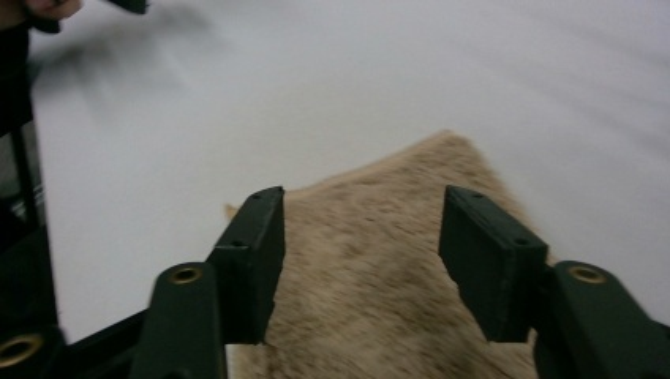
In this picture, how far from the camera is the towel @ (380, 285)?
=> 5.5 inches
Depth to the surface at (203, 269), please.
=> 2.7 inches
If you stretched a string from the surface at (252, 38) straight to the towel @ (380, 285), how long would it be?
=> 9.8 inches
